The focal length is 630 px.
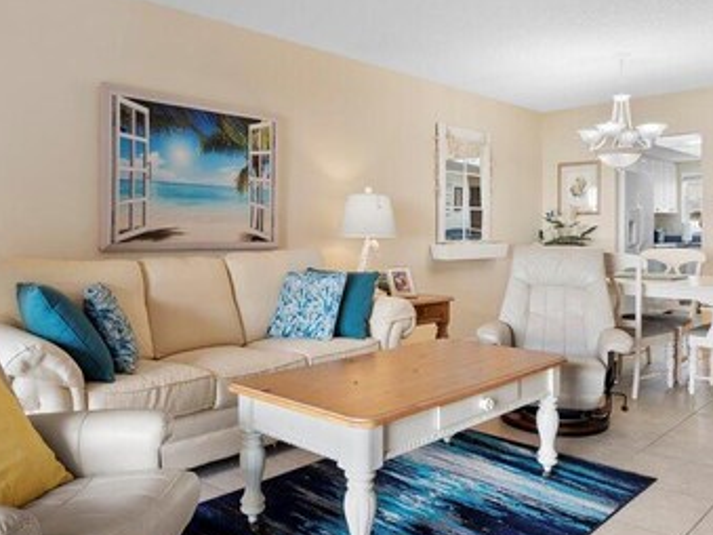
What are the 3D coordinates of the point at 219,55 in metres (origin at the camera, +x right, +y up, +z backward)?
(-0.89, 1.38, -4.00)

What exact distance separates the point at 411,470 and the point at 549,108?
5073 millimetres

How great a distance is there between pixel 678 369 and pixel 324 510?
10.7 feet

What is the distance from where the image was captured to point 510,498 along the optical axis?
2679mm

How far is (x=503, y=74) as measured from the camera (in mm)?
5371

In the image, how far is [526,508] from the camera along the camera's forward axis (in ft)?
8.47

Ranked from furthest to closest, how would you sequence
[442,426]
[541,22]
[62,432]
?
1. [541,22]
2. [442,426]
3. [62,432]

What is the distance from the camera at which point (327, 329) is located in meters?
3.61

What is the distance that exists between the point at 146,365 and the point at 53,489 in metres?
1.21

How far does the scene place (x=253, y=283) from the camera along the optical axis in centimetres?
373

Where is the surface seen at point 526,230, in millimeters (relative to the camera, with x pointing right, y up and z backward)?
(1876, 417, -6947)

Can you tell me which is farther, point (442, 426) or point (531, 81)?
point (531, 81)

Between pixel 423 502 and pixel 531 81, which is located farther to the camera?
pixel 531 81

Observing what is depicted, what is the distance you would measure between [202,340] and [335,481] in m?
1.09

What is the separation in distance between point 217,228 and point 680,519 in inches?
114

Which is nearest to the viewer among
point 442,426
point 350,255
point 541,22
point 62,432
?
point 62,432

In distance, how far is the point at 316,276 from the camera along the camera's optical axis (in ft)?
12.3

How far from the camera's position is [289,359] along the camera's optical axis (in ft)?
10.4

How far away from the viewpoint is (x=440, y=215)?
18.9ft

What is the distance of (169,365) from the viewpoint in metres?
2.91

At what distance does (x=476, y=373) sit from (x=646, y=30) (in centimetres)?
297

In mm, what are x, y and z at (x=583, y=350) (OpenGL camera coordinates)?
(1295, -468, -3635)

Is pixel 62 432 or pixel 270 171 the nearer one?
pixel 62 432
